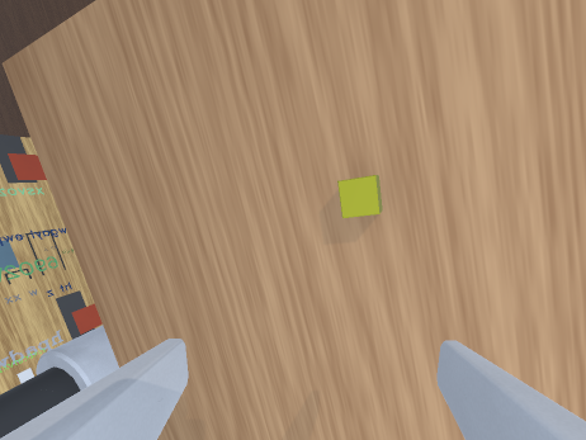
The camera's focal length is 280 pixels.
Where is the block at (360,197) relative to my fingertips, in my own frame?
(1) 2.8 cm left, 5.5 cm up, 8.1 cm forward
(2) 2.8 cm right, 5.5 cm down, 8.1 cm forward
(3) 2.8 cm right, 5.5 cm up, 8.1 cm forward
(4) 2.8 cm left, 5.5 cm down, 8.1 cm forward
3
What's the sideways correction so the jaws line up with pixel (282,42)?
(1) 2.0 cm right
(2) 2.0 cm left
2
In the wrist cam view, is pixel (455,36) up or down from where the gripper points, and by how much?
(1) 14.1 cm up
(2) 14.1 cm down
1
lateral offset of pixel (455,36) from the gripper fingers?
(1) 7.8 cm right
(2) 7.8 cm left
1
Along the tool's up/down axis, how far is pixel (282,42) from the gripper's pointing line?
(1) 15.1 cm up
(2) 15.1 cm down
1
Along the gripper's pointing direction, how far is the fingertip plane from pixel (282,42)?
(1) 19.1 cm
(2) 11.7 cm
2
